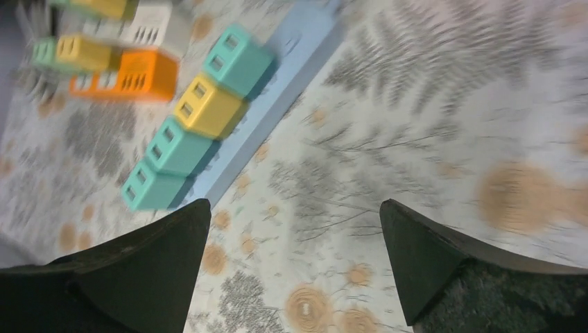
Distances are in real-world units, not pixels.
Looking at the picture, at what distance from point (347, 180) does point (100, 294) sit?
192 millimetres

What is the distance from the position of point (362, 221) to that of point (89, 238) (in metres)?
0.353

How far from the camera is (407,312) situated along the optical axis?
4.58 inches

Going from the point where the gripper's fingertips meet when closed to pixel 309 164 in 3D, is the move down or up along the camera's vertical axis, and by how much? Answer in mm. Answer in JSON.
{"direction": "up", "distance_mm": 23}

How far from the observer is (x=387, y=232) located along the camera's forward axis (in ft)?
0.457

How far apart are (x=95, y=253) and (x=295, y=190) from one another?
0.607 feet

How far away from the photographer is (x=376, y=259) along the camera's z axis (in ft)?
0.732

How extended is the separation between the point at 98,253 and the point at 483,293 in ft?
0.322

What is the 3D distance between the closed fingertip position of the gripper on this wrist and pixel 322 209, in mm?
99

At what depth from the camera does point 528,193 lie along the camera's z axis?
186 millimetres

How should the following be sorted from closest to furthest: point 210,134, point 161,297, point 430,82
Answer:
point 161,297 → point 430,82 → point 210,134

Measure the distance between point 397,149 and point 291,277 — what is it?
135mm

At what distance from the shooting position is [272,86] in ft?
0.801

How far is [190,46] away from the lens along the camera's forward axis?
1.089 ft

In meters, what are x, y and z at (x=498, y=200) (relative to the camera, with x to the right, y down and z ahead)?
(0.131, 0.020, 0.193)

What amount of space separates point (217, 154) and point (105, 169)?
8.34 inches

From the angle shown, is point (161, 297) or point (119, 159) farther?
point (119, 159)

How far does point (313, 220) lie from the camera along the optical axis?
0.814ft

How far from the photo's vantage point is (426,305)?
0.321 ft

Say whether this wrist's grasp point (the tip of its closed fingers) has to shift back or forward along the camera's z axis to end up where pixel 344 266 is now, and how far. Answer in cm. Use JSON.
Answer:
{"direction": "forward", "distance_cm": 8.4}

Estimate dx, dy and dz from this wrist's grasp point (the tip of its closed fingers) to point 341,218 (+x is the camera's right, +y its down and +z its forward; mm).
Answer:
(36, 20, 89)

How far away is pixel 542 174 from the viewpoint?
0.184m

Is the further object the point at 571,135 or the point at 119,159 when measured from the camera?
the point at 119,159

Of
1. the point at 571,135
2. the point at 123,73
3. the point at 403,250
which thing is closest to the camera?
the point at 403,250

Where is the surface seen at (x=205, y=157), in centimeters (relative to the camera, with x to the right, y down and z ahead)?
(-7.7, -1.0, 25.4)

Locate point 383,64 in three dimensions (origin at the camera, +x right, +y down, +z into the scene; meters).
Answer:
(0.068, -0.083, 0.235)

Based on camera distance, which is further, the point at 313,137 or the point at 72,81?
the point at 72,81
